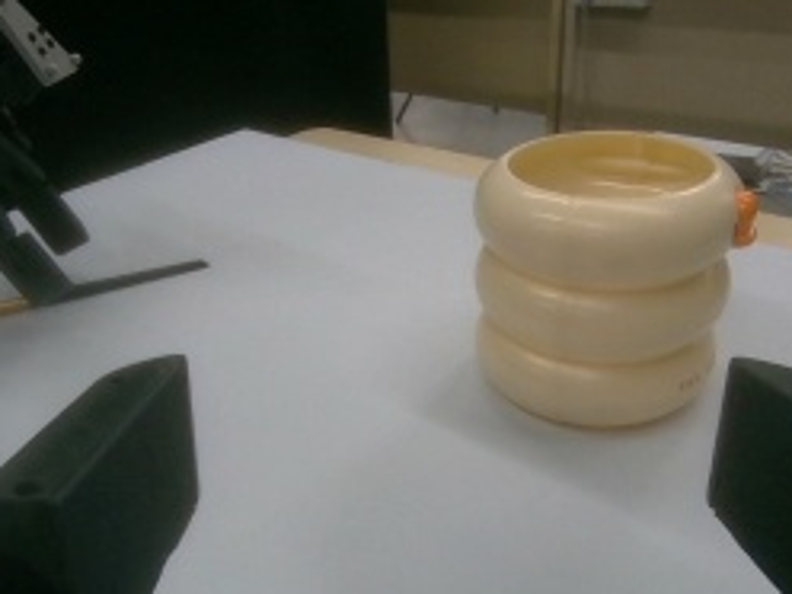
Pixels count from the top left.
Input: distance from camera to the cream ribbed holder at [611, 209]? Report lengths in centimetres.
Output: 24
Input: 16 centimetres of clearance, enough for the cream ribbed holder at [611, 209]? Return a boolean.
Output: True
